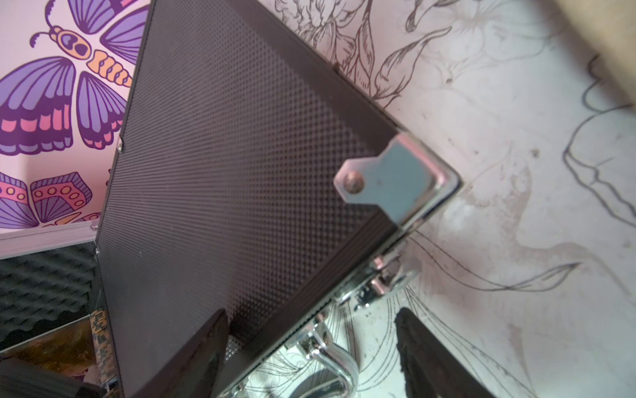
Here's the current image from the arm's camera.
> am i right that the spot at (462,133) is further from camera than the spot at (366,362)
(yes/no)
no
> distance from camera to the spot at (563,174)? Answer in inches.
The camera is 3.2 inches from the spot at (563,174).
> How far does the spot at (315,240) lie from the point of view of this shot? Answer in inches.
Roughly 2.9 inches from the viewpoint.
